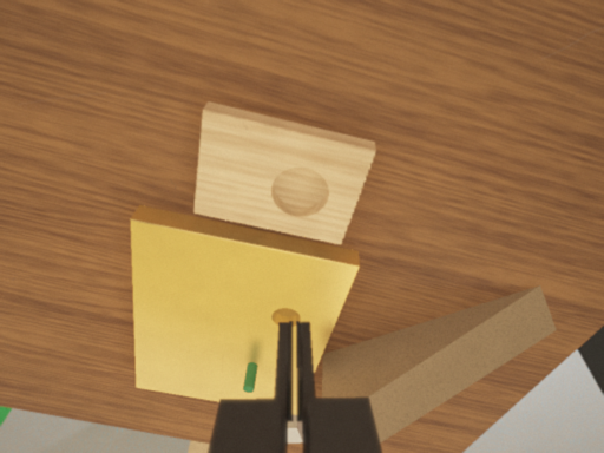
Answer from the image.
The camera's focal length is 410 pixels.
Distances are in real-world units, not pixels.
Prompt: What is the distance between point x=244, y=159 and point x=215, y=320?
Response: 109 mm

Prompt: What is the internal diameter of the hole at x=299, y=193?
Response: 27 mm

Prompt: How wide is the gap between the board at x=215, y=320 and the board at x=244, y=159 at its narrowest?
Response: 9 mm

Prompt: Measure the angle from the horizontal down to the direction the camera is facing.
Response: 53 degrees

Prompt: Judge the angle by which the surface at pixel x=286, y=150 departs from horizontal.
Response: 0 degrees

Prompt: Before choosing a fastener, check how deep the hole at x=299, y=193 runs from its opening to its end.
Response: 8 mm

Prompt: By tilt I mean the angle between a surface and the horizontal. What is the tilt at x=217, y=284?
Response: 0 degrees

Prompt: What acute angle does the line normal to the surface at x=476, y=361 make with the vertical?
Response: 20 degrees

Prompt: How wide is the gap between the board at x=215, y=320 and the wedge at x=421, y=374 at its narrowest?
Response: 4 mm

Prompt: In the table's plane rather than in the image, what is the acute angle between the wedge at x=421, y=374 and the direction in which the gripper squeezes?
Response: 31 degrees

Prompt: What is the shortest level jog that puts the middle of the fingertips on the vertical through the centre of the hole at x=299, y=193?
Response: 3 mm

